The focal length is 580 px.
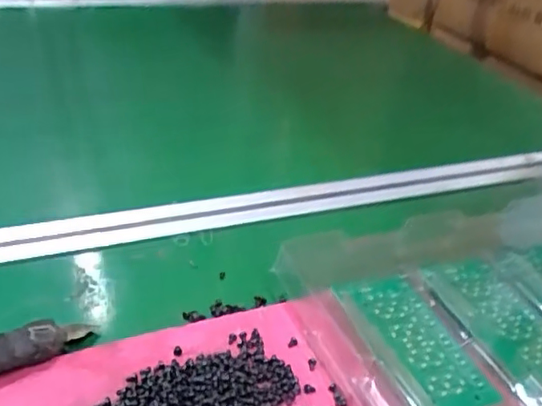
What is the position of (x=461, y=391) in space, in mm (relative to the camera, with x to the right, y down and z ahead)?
(106, 105, 330)

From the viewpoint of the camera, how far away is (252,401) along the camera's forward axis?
0.310 m

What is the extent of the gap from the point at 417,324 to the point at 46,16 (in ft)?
2.381

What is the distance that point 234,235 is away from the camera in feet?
1.477

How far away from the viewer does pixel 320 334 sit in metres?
0.360

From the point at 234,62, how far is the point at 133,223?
594 mm

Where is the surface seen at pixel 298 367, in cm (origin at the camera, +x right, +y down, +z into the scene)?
(1.6, 9.5, 33.7)

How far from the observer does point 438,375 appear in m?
0.337

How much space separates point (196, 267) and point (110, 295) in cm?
6.3

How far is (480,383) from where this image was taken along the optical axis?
336 millimetres

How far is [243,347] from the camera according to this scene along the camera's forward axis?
343 mm

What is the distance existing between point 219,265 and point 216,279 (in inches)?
0.54

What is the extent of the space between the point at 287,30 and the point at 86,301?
2.285 ft

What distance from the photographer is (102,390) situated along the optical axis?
30.8cm

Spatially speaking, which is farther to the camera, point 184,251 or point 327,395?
point 184,251

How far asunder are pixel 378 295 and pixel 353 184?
0.586 feet

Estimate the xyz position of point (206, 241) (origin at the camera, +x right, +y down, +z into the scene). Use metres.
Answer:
(-0.049, 0.029, 0.440)

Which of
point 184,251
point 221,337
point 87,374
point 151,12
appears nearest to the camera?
point 87,374

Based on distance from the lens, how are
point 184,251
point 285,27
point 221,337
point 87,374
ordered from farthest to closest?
point 285,27
point 184,251
point 221,337
point 87,374

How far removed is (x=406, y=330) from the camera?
358 mm

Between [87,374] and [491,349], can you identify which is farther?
[491,349]

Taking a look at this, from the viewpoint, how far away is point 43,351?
0.317 metres

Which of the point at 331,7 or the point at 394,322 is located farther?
the point at 331,7
